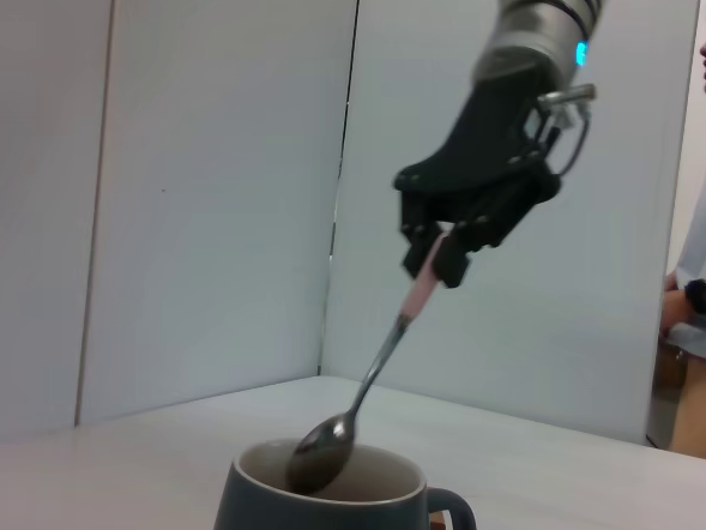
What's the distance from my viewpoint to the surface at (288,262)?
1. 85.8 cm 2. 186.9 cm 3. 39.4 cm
1
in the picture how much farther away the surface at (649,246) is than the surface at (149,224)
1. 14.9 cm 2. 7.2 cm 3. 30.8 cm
1
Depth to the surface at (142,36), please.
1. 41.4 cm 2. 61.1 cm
2
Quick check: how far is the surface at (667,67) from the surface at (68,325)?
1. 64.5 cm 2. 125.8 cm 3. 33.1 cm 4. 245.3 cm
1
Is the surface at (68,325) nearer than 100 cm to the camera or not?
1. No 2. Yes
2
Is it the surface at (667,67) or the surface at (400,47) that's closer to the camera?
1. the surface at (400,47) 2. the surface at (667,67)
2
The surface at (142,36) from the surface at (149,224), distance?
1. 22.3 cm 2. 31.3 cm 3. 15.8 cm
3
